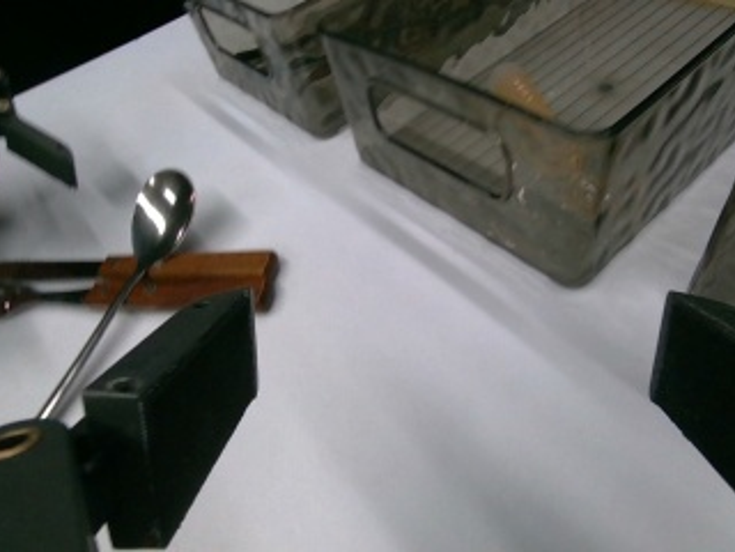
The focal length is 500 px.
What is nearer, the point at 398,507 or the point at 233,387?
the point at 233,387

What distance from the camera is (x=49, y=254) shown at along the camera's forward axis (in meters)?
0.302

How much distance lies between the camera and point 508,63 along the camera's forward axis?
0.313 meters

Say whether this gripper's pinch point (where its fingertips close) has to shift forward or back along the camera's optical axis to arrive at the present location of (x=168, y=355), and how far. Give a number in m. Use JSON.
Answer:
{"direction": "back", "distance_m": 0.039}

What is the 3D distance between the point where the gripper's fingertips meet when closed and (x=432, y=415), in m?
0.082

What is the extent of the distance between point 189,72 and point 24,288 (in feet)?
0.731

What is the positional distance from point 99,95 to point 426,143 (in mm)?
303

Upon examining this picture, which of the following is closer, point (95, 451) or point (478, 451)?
point (95, 451)

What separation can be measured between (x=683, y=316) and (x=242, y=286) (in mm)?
188

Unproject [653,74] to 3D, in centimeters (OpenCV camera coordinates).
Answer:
(16.2, -11.4, 27.1)

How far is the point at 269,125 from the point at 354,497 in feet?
0.811

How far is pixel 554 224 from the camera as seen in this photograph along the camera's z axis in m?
0.180

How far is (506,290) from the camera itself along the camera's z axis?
0.206 m

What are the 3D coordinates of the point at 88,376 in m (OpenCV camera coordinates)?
(-0.125, 0.045, 0.234)

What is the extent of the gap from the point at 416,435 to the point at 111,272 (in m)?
0.178

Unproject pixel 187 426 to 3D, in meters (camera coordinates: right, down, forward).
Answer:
(-0.025, 0.021, 0.072)

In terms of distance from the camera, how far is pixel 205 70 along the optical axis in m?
0.411

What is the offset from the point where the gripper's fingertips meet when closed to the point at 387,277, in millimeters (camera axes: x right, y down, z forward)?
(-8, -6, 115)

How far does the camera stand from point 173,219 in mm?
255

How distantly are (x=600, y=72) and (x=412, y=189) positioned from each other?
0.141 metres

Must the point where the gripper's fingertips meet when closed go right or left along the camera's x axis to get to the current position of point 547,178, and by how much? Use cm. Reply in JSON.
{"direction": "right", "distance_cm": 4.5}

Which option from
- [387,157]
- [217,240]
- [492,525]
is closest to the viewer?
[492,525]

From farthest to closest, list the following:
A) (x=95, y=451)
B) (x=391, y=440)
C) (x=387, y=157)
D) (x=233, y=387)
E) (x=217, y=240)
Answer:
1. (x=217, y=240)
2. (x=387, y=157)
3. (x=391, y=440)
4. (x=233, y=387)
5. (x=95, y=451)

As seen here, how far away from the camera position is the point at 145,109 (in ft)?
1.281

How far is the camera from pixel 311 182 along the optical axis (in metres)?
0.284

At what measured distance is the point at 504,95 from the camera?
292mm
